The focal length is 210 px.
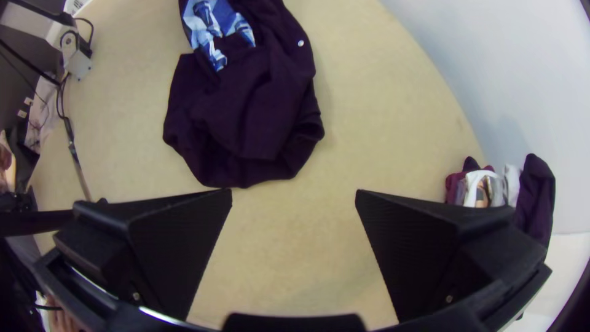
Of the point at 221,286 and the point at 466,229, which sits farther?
the point at 221,286

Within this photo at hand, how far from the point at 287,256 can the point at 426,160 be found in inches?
12.14

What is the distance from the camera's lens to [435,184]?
348 mm

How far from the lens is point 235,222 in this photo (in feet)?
0.93

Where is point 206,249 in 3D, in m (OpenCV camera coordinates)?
(-0.039, 0.048, 0.078)

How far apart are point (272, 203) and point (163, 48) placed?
33.9cm

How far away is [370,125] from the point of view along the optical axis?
34.5cm

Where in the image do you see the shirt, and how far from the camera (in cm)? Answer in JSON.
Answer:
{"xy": [246, 117], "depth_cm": 27.1}

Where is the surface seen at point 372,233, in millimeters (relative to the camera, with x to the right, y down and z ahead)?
(37, 44, 89)

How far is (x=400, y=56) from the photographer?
38.8 cm

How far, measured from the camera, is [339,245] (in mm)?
300

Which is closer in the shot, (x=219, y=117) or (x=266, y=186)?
(x=219, y=117)

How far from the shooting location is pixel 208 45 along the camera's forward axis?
0.909 feet

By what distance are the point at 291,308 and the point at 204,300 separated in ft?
0.47

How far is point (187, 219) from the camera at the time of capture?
2.61 inches

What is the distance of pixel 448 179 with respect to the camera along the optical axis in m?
0.34

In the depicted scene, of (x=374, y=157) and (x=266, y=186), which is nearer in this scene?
(x=266, y=186)

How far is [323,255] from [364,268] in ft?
0.27
